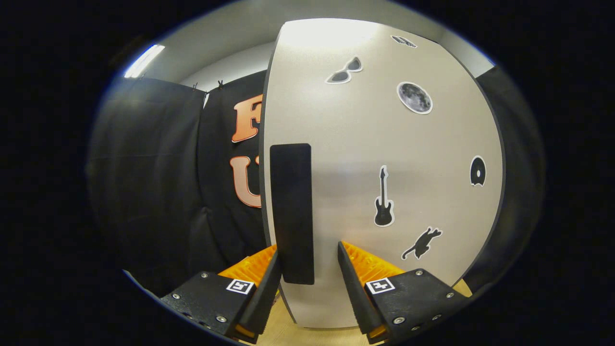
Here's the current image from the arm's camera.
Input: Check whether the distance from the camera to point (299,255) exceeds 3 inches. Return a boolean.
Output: true
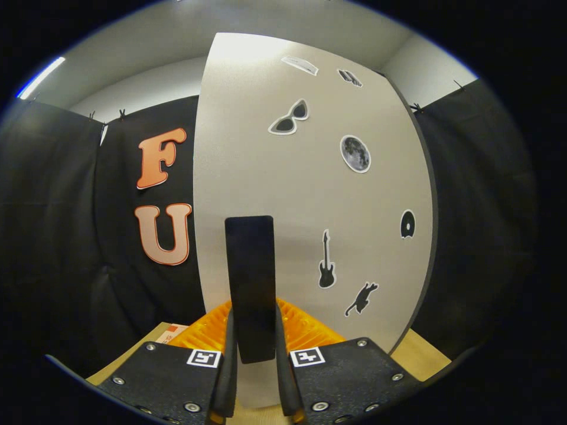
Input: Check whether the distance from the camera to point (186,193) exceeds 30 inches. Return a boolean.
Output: false
